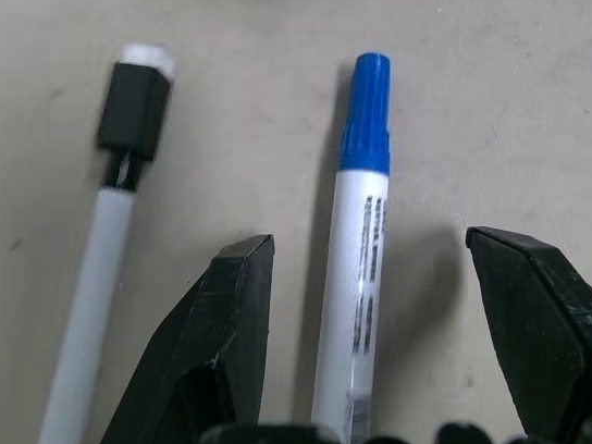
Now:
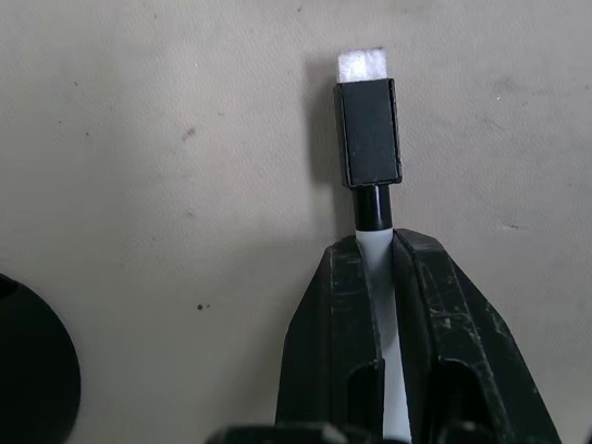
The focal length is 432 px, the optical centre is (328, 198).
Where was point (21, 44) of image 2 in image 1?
out of view
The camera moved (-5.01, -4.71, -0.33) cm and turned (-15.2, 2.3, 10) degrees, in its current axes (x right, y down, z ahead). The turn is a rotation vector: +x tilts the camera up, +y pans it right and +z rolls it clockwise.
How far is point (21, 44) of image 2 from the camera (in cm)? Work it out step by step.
Same point in image 1: out of view, so can't triangulate
Estimated depth ≈ 10.1 cm
